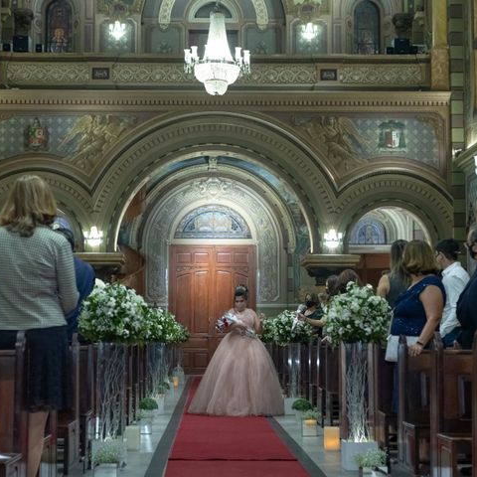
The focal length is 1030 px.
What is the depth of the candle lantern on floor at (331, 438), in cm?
1025.0
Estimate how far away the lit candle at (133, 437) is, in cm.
1031.2
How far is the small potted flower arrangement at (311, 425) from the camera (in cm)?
1188.3
